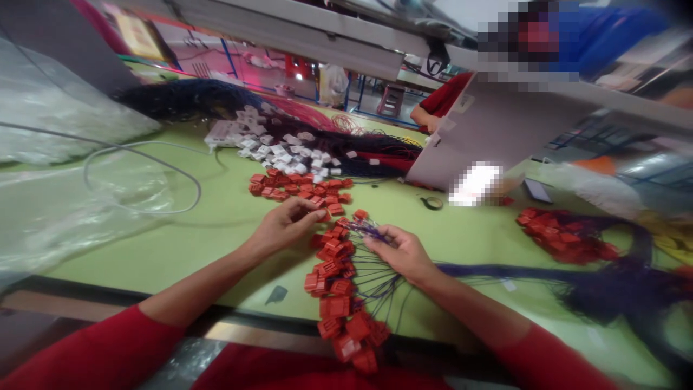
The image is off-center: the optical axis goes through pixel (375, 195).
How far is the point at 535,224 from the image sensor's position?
0.448 metres

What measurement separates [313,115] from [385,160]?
465 mm

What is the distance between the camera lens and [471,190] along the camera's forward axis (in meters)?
0.479

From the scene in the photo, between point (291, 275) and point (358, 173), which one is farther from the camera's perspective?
point (358, 173)

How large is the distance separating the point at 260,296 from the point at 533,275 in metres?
0.531

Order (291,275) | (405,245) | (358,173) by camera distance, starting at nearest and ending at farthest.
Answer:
1. (405,245)
2. (291,275)
3. (358,173)

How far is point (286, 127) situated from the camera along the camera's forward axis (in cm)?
46.3

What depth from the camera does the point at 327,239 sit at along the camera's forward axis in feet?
0.977

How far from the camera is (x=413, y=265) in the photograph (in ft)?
0.740

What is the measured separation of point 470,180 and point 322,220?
1.317ft

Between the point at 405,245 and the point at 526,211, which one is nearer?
the point at 405,245

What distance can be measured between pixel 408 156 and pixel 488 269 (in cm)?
41.1

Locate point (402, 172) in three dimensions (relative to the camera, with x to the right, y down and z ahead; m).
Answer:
(0.084, -0.093, 0.528)

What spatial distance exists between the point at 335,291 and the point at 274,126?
519 mm

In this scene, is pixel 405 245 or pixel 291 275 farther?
pixel 291 275

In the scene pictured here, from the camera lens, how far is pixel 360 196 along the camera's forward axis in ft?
1.472

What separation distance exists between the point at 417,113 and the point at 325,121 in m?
0.467

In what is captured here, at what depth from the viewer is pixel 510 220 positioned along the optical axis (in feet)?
1.653

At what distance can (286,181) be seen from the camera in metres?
0.408

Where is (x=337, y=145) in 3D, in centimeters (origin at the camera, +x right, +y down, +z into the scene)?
(-11.0, -19.2, 50.2)

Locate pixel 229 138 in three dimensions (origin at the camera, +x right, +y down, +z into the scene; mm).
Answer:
(-372, -191, 440)

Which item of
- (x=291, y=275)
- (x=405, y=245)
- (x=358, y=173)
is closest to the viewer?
(x=405, y=245)

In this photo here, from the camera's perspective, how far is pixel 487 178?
475mm
